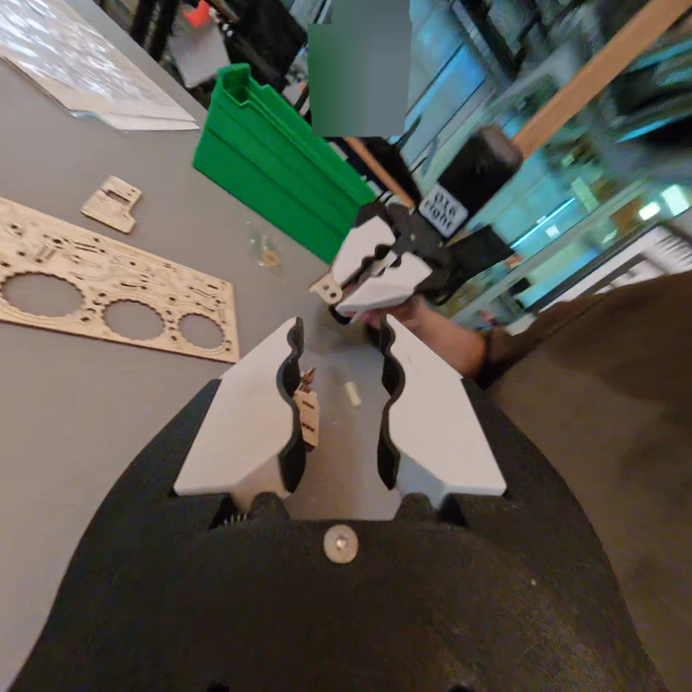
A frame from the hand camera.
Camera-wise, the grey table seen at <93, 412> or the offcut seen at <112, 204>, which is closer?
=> the grey table
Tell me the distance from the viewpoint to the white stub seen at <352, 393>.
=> about 29.1 centimetres
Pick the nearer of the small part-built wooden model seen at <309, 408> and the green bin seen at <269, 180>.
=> the small part-built wooden model
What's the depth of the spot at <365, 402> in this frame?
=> about 31.0 centimetres
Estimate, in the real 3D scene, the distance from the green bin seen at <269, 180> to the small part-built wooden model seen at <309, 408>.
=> about 31.1 centimetres
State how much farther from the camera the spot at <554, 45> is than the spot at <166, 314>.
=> about 328.9 centimetres
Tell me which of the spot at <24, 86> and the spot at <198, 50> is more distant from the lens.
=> the spot at <198, 50>
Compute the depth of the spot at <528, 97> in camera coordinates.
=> about 403.7 centimetres
